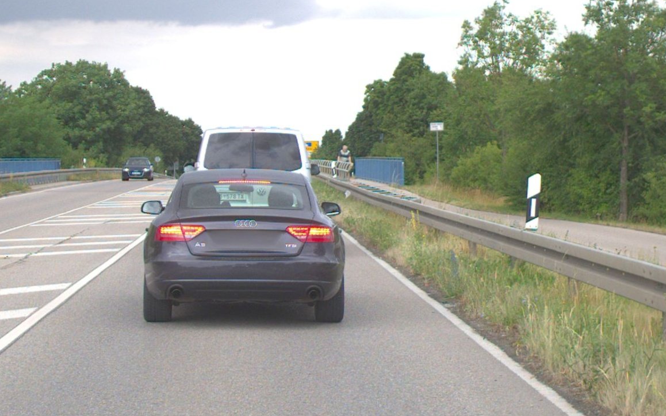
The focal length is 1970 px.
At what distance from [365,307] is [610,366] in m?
6.65

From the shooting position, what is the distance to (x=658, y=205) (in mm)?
44048

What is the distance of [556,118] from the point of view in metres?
52.6

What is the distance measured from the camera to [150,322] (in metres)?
17.8

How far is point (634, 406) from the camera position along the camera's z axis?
1141cm

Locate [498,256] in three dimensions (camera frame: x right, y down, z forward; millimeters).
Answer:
(1929, 561, 22993)

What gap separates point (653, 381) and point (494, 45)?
170 feet

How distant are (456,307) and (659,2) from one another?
28864mm

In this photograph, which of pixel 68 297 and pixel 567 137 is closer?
pixel 68 297

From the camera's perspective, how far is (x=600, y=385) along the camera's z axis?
12.4 m

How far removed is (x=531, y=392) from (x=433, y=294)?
8878 millimetres

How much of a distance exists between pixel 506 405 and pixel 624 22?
3617cm

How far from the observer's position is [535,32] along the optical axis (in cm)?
6161

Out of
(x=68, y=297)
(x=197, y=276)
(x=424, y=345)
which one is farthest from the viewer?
(x=68, y=297)

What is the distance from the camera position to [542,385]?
518 inches

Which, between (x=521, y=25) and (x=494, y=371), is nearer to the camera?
(x=494, y=371)

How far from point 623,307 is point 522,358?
1845mm

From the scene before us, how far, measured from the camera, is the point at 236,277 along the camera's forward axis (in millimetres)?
16907

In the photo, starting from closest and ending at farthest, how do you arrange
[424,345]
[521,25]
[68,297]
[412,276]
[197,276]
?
[424,345] < [197,276] < [68,297] < [412,276] < [521,25]

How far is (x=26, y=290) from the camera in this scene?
21458 millimetres

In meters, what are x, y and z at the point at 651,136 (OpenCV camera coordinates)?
(7.77, -1.74, 48.44)

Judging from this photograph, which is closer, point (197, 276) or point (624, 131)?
point (197, 276)

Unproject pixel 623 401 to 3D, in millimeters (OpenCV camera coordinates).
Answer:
(1725, 1143, 11763)
